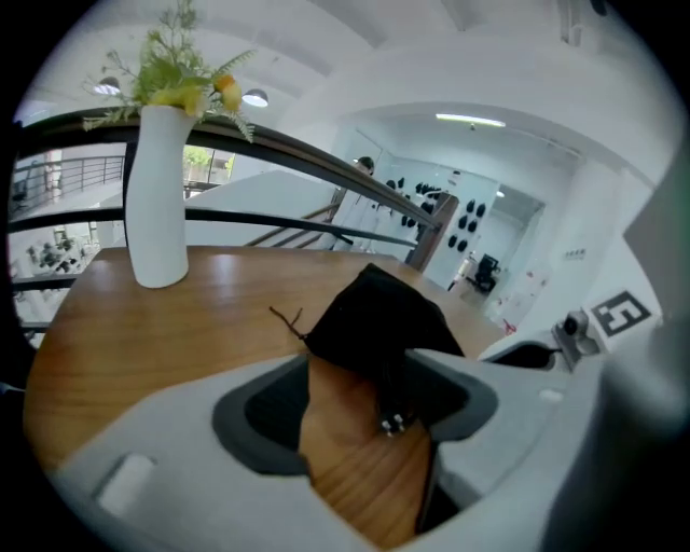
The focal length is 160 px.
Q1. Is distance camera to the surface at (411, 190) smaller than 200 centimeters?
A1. No

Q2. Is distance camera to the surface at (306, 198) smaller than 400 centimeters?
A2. Yes

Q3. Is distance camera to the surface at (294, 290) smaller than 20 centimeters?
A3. No

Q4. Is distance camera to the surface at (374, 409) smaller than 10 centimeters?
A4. No

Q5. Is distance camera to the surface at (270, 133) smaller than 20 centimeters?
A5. No

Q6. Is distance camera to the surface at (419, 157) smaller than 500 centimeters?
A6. Yes

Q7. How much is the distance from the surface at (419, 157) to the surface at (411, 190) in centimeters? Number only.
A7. 79.9

